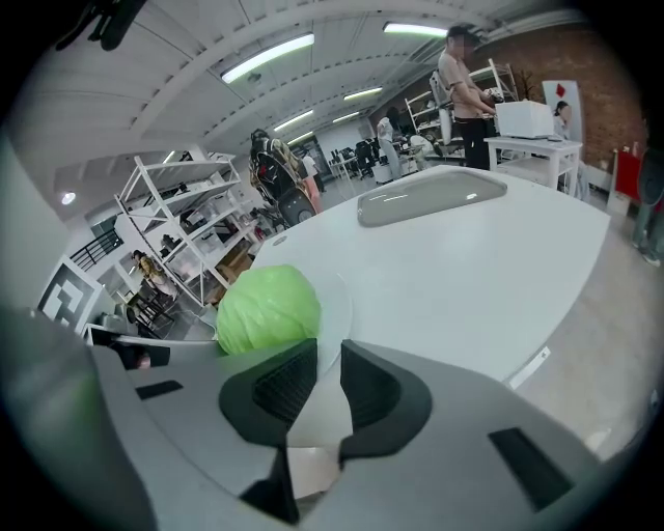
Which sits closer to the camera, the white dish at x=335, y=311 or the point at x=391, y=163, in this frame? The white dish at x=335, y=311 is closer to the camera.
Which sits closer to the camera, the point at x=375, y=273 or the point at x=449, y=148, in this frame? The point at x=375, y=273 is closer to the camera.
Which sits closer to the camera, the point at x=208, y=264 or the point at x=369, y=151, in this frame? The point at x=208, y=264 is closer to the camera.
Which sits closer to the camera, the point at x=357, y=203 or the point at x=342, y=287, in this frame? The point at x=342, y=287 is closer to the camera.
